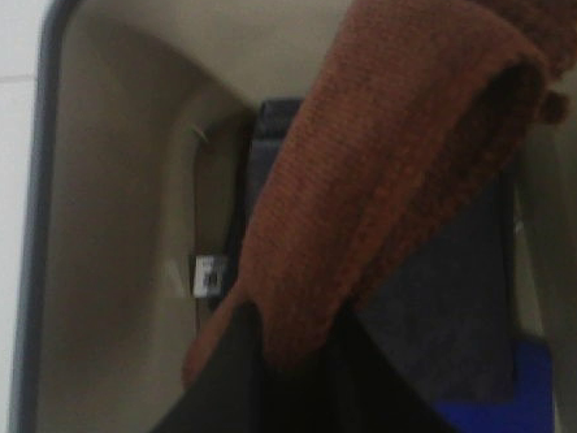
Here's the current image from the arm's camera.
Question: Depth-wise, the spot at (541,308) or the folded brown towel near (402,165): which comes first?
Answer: folded brown towel near (402,165)

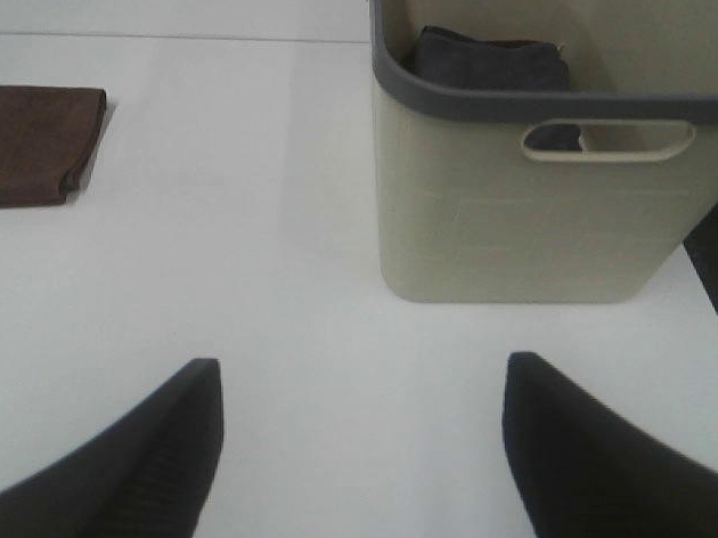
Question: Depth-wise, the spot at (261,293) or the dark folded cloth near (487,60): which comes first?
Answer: spot at (261,293)

